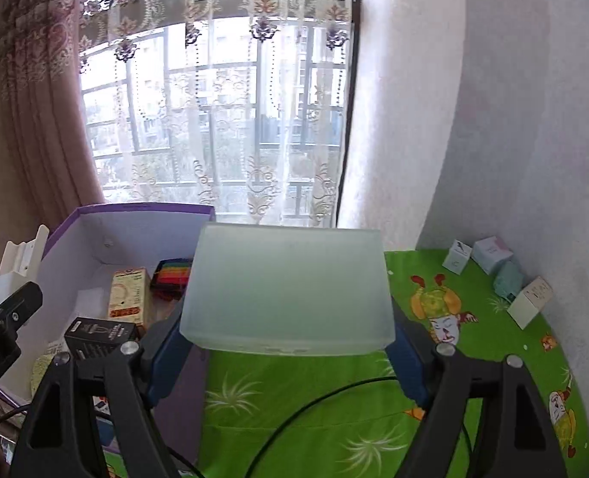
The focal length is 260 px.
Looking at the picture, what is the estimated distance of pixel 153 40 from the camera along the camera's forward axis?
0.451 m

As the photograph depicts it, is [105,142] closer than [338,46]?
No

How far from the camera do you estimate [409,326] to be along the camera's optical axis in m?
0.088

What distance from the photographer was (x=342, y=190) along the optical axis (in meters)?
1.011

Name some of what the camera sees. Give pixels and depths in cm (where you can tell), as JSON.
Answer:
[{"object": "tub", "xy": [289, 290], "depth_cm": 9.8}, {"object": "green cartoon-printed cloth", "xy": [370, 411], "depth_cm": 23.1}, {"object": "large barred window", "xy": [242, 132]}]

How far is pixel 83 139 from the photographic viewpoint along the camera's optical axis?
0.474m

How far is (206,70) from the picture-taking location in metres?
0.531

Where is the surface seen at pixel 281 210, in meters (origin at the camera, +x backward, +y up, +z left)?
(-0.819, 0.090, 0.040)

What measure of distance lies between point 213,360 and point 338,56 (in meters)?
0.652

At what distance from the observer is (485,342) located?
11.38 inches

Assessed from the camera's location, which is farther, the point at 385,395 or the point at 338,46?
the point at 338,46

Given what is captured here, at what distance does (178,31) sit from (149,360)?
0.718m

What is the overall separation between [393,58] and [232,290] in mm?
623

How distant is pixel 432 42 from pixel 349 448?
1.909 feet

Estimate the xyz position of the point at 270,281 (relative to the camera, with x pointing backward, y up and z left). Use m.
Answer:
(-0.100, -0.016, 0.009)

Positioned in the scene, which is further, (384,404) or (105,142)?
(105,142)

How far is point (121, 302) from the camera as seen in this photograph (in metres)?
0.259

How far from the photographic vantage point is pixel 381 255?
11.0 cm
